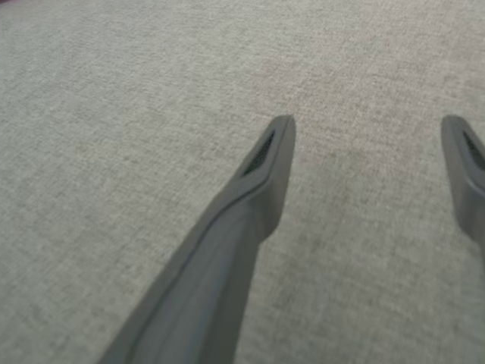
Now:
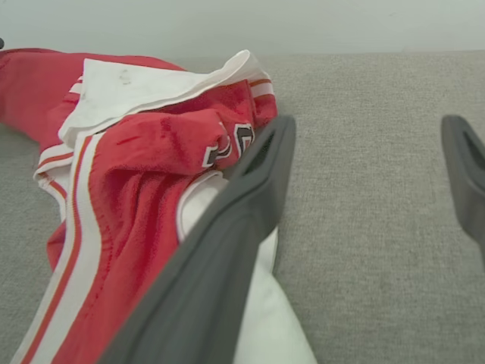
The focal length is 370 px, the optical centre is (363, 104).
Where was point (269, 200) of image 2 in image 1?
on the gripper
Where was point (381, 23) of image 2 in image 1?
out of view
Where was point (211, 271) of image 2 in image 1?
on the gripper
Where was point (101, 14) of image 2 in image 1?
out of view
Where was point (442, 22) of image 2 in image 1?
out of view
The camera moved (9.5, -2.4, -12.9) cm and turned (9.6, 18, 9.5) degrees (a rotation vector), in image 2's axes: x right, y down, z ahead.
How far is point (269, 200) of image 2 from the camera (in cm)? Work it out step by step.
In image 1: it moves with the camera, so can't triangulate
Depth: about 8.3 cm
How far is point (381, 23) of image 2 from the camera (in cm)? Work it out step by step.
In image 1: out of view, so can't triangulate
Depth: about 60.0 cm
